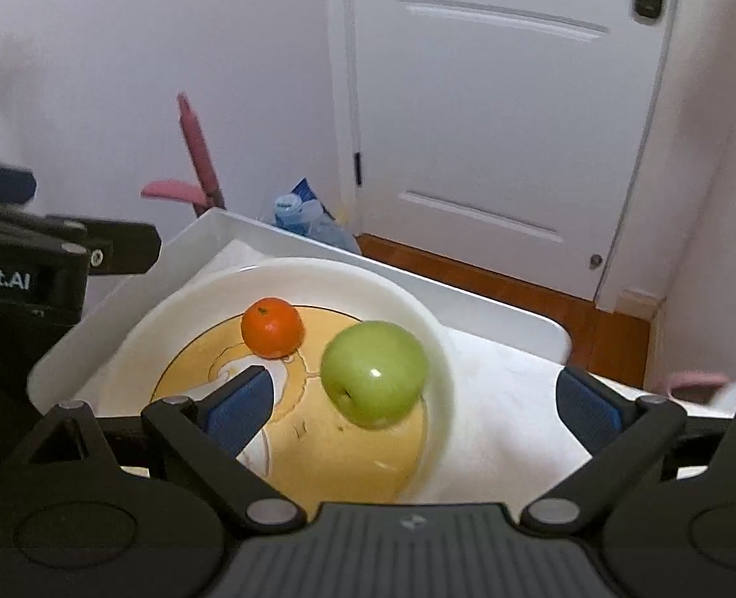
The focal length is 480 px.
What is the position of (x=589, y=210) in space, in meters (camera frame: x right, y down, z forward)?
(0.556, -0.219, 1.106)

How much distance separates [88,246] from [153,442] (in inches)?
3.23

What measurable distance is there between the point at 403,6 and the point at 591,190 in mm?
644

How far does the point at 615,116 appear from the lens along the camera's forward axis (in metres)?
0.909

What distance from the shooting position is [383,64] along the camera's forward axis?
43.90 inches

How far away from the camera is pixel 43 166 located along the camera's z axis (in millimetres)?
606

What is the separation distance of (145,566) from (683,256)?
1.301 metres

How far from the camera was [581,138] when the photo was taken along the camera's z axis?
0.990 metres

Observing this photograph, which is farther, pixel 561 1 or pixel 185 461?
pixel 561 1

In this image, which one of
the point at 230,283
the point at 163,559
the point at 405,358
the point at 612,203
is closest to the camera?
the point at 163,559

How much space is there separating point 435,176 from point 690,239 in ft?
2.313

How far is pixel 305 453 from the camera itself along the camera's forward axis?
0.804 feet

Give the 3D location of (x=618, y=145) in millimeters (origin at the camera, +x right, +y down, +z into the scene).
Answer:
(569, -347, 951)

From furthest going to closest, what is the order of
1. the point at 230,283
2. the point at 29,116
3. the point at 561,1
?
the point at 561,1, the point at 29,116, the point at 230,283

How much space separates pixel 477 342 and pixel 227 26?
2.811 ft

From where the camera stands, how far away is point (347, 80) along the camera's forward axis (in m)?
1.188

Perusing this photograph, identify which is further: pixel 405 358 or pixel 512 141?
pixel 512 141

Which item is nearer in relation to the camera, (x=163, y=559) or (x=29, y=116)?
(x=163, y=559)

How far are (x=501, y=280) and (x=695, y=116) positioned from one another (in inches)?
29.15

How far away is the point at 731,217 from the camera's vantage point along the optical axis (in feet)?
2.360

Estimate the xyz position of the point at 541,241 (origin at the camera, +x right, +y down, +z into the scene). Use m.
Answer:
(0.472, -0.153, 1.244)

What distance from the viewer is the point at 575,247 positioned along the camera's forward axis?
1201 millimetres

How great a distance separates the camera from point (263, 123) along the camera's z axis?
3.437 feet
